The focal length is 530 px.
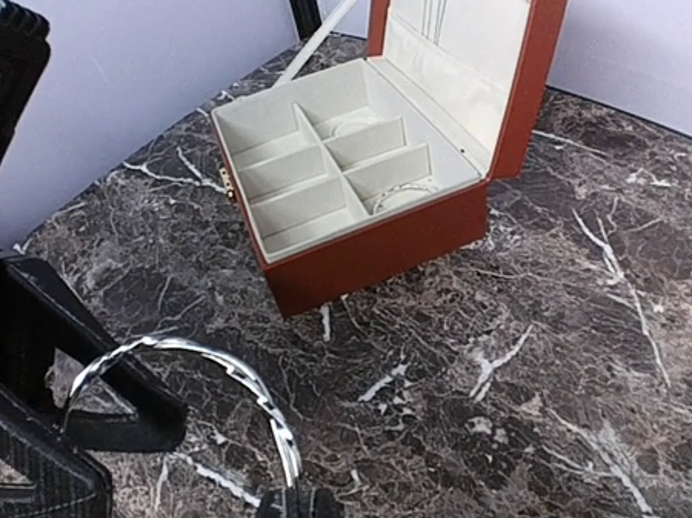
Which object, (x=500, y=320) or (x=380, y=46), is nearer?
(x=500, y=320)

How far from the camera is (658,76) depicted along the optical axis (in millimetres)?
464

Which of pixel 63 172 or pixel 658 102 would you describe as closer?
pixel 658 102

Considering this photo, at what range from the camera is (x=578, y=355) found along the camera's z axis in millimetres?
329

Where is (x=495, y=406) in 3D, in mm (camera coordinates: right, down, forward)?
(96, 93, 318)

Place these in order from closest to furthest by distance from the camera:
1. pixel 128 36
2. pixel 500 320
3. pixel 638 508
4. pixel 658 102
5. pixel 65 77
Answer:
1. pixel 638 508
2. pixel 500 320
3. pixel 658 102
4. pixel 65 77
5. pixel 128 36

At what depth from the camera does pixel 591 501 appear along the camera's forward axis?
26.5cm

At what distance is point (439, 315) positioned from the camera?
37.1cm

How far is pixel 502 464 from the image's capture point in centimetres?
29.1

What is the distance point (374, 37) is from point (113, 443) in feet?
1.550

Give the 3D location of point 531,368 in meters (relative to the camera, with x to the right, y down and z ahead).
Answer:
(0.123, 0.072, 0.330)

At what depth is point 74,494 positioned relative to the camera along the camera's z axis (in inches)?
3.70

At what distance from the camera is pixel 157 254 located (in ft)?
1.510

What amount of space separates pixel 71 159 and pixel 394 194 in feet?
1.323

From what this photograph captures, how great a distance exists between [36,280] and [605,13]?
549mm

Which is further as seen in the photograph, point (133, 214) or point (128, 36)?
point (128, 36)

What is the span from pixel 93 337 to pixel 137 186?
443 mm

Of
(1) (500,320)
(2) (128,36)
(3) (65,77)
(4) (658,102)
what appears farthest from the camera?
(2) (128,36)

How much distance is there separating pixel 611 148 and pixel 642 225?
0.104 meters

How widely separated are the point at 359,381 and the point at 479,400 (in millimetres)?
80

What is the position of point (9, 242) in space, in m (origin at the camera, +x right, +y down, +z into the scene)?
(-0.407, -0.019, 0.550)

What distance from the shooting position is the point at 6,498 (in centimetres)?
9.4

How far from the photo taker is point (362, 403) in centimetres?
33.4
